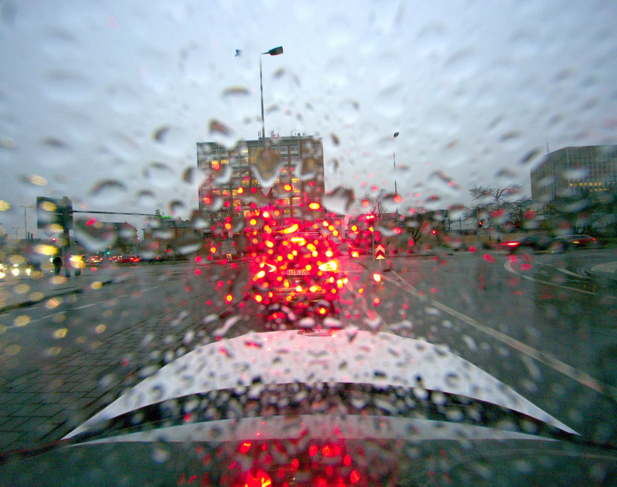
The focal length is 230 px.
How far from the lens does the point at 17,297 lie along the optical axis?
8.86m

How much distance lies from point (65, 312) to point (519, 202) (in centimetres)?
5796

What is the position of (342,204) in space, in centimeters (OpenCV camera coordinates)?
(204, -258, 1586)

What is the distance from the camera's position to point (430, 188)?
11.5m

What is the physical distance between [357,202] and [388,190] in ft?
6.93

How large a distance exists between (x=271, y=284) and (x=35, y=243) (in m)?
79.6

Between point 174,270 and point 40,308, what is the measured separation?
54407 millimetres

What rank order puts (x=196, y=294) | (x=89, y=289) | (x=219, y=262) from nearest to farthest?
(x=196, y=294), (x=89, y=289), (x=219, y=262)

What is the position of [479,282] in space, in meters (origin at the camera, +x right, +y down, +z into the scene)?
(5.90, 1.41, 8.20)

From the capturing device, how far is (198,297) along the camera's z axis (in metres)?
6.44

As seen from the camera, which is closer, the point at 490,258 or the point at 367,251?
the point at 367,251

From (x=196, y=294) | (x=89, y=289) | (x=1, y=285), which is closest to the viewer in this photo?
(x=196, y=294)

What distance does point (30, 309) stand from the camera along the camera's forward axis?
6.82 metres

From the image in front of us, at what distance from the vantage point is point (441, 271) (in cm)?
1113

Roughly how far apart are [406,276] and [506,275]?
13.0 feet

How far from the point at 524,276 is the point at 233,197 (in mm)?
13593

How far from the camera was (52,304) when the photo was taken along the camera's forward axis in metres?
7.26

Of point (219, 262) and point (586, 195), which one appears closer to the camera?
point (219, 262)

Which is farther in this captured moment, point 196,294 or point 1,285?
point 1,285

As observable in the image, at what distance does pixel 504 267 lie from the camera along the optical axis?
37.5 ft

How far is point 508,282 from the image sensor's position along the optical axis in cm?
804

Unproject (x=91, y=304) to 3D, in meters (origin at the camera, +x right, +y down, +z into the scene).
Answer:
(-6.46, 1.81, 6.74)

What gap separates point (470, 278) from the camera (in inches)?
353
